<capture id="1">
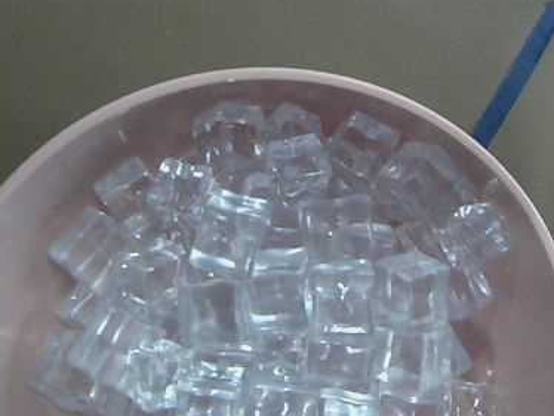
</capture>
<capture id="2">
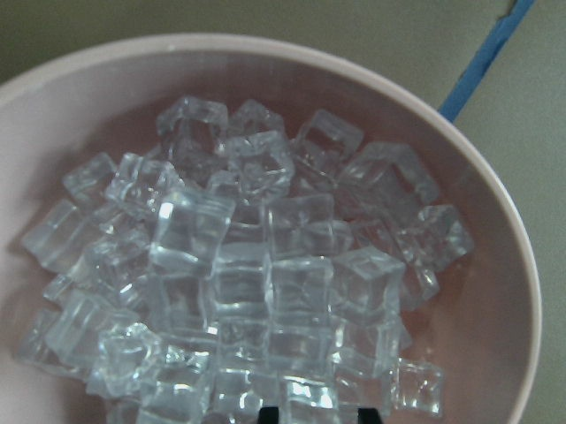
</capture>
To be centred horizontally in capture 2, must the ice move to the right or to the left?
right
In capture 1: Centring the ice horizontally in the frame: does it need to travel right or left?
left
